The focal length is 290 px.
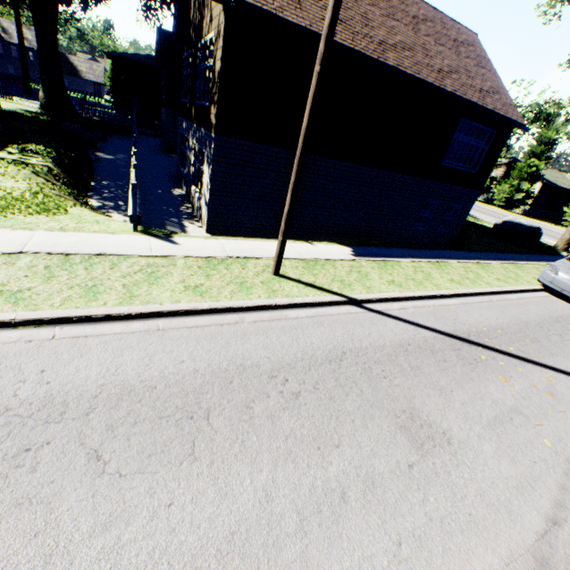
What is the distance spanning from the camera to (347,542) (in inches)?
103

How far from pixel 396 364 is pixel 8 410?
5.28 m

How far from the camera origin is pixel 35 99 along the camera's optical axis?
110 ft

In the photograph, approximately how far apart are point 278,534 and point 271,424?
1080mm

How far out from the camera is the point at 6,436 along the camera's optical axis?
279 centimetres

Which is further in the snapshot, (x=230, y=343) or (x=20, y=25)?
(x=20, y=25)

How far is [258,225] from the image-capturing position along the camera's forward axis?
11898 mm

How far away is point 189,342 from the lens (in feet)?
14.6

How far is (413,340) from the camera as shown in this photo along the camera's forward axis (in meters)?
5.84

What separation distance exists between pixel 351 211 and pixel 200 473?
1251 cm

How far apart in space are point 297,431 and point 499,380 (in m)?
4.23

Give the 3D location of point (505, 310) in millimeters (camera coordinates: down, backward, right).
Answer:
(737, -8306, 6396)

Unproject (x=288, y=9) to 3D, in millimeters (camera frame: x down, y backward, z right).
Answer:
(-8453, -8763, 94)

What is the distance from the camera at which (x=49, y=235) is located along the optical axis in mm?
6186

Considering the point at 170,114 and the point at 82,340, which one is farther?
the point at 170,114

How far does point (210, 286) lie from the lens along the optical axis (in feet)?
19.0

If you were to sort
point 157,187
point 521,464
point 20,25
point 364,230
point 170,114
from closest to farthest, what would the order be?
1. point 521,464
2. point 364,230
3. point 157,187
4. point 170,114
5. point 20,25

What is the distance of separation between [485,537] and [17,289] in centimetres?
691

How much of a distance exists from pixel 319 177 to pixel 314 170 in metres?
0.41

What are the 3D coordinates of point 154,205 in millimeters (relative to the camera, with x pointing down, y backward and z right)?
(-3523, -12725, -5829)

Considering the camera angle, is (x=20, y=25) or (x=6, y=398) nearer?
(x=6, y=398)

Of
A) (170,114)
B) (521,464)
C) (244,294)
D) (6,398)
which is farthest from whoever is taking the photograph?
(170,114)

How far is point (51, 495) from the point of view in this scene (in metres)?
2.46
